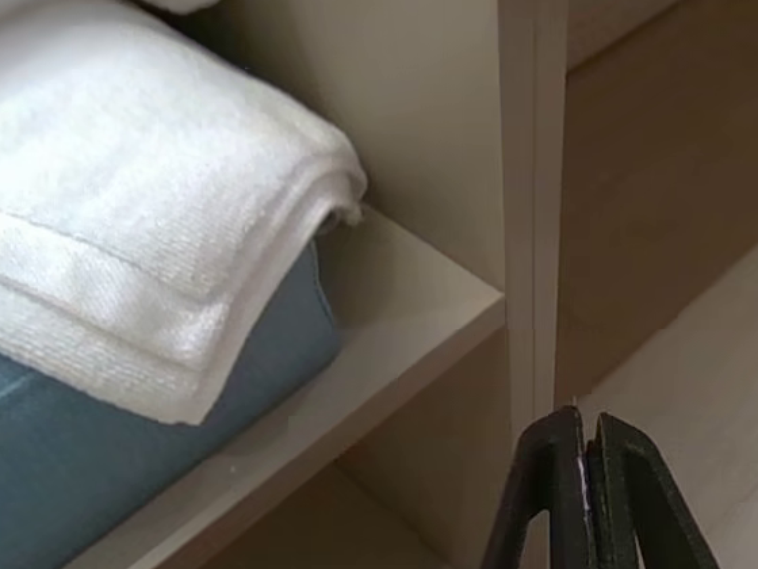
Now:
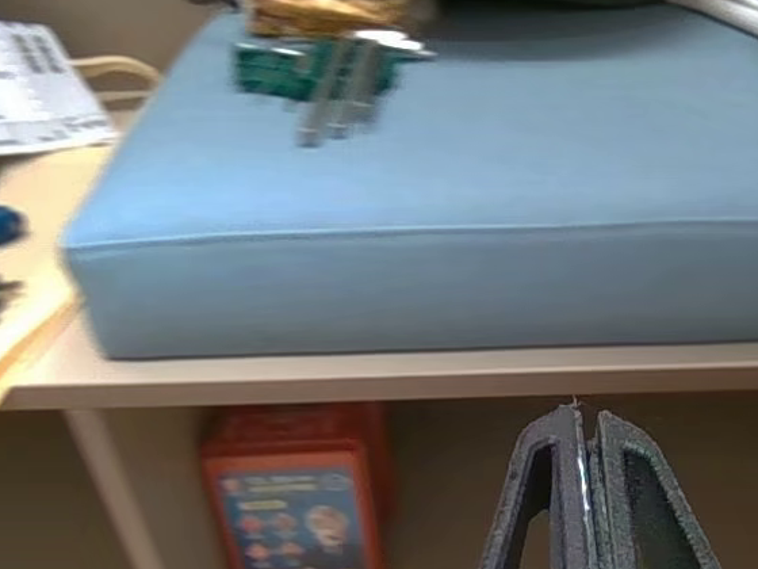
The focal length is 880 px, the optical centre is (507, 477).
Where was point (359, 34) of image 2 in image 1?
out of view
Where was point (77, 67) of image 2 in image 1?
out of view
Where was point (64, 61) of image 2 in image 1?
out of view
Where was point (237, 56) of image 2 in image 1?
out of view
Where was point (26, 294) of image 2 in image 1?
out of view
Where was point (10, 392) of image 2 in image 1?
out of view
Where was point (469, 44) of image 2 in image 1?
out of view
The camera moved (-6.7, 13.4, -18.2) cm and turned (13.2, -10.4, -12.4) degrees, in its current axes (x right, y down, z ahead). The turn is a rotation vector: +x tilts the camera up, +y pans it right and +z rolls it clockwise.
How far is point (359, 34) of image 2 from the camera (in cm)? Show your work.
In image 1: out of view, so can't triangulate
Depth ≈ 65.6 cm
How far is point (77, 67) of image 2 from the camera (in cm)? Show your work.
In image 1: out of view, so can't triangulate
Depth ≈ 84.2 cm
